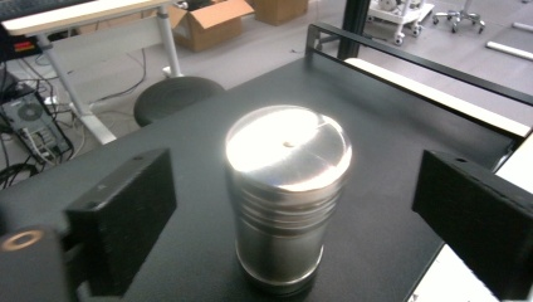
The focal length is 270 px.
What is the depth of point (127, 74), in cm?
189.7
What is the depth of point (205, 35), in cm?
210.1
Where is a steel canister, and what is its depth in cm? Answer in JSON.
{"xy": [285, 194], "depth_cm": 7.1}
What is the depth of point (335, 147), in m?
0.081
